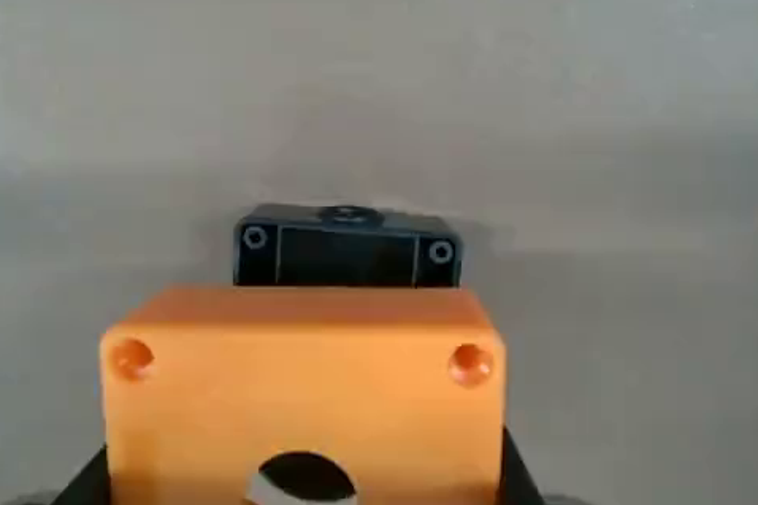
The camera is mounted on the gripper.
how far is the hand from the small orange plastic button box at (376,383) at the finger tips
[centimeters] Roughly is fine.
approximately 5 cm
